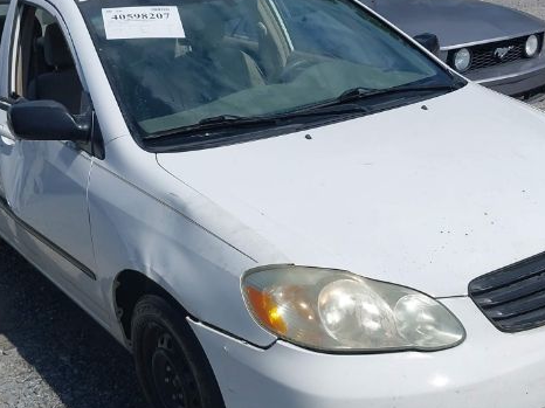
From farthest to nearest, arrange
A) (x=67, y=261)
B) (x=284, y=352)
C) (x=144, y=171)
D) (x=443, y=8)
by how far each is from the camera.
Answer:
(x=443, y=8), (x=67, y=261), (x=144, y=171), (x=284, y=352)

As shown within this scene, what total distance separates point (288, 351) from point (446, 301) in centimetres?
50

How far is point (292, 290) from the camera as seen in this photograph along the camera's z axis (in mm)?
2753

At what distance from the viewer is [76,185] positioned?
12.2 ft

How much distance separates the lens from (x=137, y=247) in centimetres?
327

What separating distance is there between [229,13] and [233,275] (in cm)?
175

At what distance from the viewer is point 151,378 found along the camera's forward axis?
11.6 ft

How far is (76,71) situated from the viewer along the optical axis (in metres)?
3.95

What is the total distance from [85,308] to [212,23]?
1.38m

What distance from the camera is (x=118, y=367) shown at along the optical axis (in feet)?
14.1

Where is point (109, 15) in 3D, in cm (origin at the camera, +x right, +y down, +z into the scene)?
(-70, -81, 400)

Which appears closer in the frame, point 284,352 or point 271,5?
point 284,352

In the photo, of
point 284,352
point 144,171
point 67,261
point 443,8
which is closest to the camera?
point 284,352

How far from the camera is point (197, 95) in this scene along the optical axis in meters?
3.77

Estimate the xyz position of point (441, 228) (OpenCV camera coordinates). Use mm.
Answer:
(545, 80, 2930)

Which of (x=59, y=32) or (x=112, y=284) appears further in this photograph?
(x=59, y=32)

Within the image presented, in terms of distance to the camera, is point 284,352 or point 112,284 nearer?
point 284,352

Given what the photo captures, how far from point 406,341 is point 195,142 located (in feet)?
4.08

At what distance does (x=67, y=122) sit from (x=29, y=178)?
0.67 meters

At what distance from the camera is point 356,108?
383 centimetres

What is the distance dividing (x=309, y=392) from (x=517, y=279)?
2.49 ft

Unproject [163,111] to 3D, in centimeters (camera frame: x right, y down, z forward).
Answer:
(-43, -36, 365)

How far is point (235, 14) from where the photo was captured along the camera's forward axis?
4.23m
